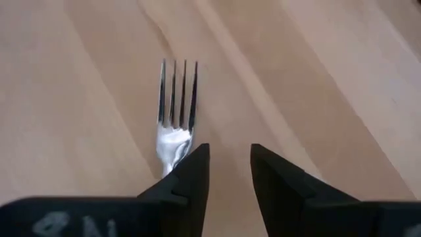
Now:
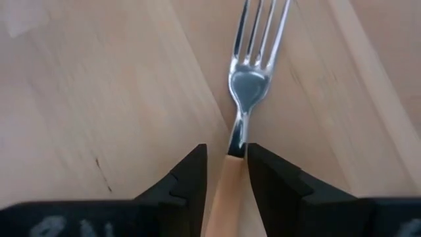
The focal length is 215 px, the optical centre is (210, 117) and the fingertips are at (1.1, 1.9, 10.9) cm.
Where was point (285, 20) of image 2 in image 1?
[197, 87]
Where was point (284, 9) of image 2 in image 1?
[196, 78]
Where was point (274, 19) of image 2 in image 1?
[188, 88]
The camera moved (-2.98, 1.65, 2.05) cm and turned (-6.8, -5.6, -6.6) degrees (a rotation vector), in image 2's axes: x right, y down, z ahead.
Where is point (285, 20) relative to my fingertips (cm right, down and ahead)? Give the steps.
In image 1: (197, 87)
Lens distortion: small
With the camera's turn undone = (197, 87) rotated by (6.8, 5.6, 6.6) degrees = (223, 60)
Parallax in x = 223 - 285 = -62 px
Pixels from centre = 223 - 210 = 13 px
Depth = (focal length · move right - pixels from centre · move ahead) / parallax = (215 · (-2.98) - 13 · 2.05) / (-62) = (-640.7 - 26.65) / (-62) = -667.35 / (-62) = 10.8 cm
Right of the camera = (x - centre x) · depth / focal length = (285 - 210) · 10.8 / 215 = 3.8 cm
Down from the camera = (y - centre y) · depth / focal length = (20 - 117) · 10.8 / 215 = -4.9 cm
Offset = (right, down, depth) - fingertips = (3.8, -4.9, 10.8) - (1.1, 1.9, 10.9) = (2.7, -6.8, -0.1) cm
Would closing now pinch that exact spot? no
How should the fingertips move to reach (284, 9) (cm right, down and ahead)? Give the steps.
In image 1: (196, 78)
Lens distortion: small
With the camera's turn undone = (196, 78) rotated by (6.8, 5.6, 6.6) degrees = (223, 51)
Parallax in x = 223 - 284 = -61 px
Pixels from centre = 223 - 210 = 13 px
Depth = (focal length · move right - pixels from centre · move ahead) / parallax = (215 · (-2.98) - 13 · 2.05) / (-61) = (-640.7 - 26.65) / (-61) = -667.35 / (-61) = 10.9 cm
Right of the camera = (x - centre x) · depth / focal length = (284 - 210) · 10.9 / 215 = 3.8 cm
Down from the camera = (y - centre y) · depth / focal length = (9 - 117) · 10.9 / 215 = -5.5 cm
Offset = (right, down, depth) - fingertips = (3.8, -5.5, 10.9) - (1.1, 1.9, 10.9) = (2.7, -7.4, 0.0) cm
Would closing now pinch that exact spot? no
